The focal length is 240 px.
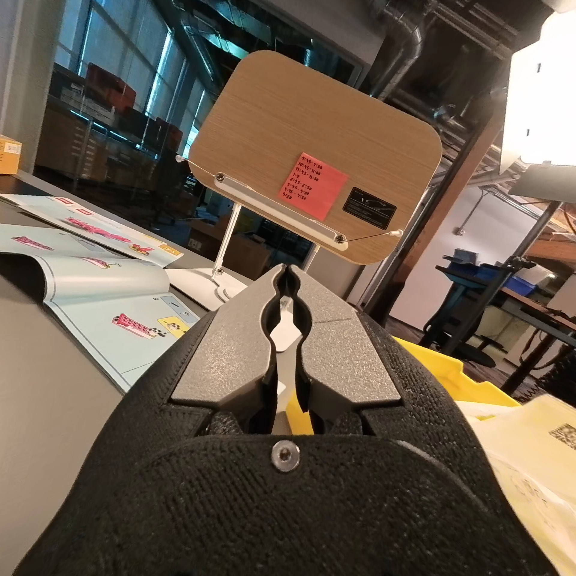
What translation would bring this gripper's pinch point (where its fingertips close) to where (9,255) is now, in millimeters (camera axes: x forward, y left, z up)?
(90, 280, 19)

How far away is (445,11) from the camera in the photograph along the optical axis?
6.391ft

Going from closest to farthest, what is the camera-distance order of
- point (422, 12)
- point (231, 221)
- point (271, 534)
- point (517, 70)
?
point (271, 534), point (231, 221), point (517, 70), point (422, 12)

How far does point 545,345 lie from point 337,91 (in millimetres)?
2973

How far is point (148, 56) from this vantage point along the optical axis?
400.7 centimetres

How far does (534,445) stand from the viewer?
12.2 centimetres

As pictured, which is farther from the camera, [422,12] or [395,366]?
[422,12]

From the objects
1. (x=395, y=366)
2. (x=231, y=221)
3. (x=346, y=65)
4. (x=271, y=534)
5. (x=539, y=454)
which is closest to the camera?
(x=271, y=534)

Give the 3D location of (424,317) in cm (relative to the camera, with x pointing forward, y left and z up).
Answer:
(484.9, -273.0, -59.9)

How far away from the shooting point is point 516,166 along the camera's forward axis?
2726mm

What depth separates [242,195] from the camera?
34.3cm

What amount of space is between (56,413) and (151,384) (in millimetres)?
127

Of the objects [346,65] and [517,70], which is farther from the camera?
[346,65]

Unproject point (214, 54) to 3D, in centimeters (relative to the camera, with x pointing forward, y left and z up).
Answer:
(416.5, 126.9, 402.5)

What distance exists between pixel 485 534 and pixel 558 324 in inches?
108.94

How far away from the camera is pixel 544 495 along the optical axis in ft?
0.412

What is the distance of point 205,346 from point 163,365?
0.013 m

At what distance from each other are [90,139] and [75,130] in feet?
0.552

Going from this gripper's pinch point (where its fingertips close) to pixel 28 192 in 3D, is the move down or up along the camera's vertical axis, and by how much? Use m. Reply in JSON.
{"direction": "up", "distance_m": 0.148}

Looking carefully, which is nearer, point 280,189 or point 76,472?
point 76,472

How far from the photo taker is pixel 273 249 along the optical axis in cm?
439.4

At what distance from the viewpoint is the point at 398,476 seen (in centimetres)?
4.7

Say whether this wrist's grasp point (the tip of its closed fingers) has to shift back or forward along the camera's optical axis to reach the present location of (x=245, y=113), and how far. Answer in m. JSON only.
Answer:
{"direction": "forward", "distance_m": 0.212}

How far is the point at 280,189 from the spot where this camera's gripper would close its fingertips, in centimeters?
24.2

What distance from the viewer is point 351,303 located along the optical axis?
4232mm

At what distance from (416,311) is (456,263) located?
288.9 centimetres

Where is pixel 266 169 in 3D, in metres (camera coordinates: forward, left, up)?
(0.359, 0.032, 0.177)
